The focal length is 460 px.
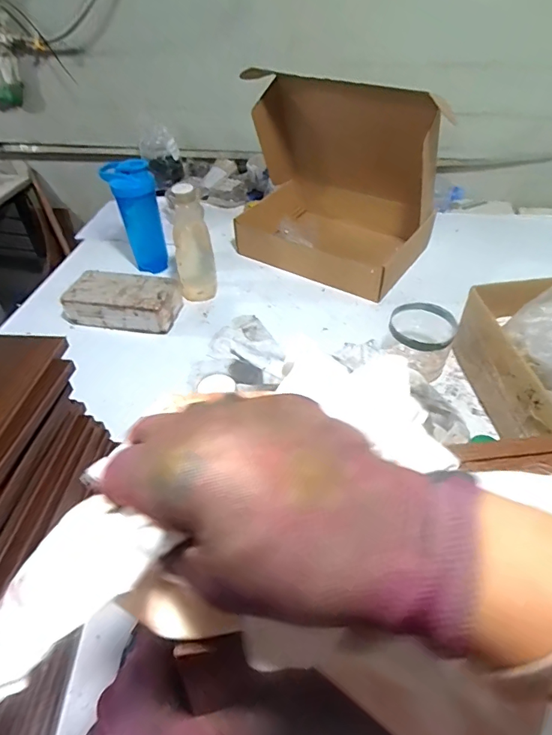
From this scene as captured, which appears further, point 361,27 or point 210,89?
point 210,89

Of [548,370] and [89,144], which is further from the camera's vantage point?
[89,144]

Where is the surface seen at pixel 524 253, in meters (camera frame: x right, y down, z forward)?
(0.569, -0.262, 1.054)

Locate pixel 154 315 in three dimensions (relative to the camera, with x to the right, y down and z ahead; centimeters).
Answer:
(-22.8, -9.7, 86.4)

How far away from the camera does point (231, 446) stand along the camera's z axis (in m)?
0.158

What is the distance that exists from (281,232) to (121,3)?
2.239 feet

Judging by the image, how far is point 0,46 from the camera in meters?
1.205

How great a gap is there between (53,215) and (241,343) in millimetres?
1268

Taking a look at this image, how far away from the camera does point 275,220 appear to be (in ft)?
3.758

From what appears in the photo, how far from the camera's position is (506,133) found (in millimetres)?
1156

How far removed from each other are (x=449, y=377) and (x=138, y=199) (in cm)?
71.0

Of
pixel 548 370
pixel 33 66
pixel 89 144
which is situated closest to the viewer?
pixel 548 370

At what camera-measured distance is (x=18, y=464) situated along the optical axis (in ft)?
1.318

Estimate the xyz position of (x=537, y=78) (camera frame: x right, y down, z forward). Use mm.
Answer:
(609, -673, 1073)

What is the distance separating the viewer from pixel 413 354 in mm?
802

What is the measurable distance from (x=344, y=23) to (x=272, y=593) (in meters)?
1.366

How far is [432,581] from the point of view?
126mm

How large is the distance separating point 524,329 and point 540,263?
47.8cm

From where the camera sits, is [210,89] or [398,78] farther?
[210,89]

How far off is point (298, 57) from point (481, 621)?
1395mm

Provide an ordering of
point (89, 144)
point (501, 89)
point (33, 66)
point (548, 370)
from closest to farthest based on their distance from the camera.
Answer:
point (548, 370), point (501, 89), point (33, 66), point (89, 144)

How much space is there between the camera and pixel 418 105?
77.9 cm

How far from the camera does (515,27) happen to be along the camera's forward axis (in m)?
1.031
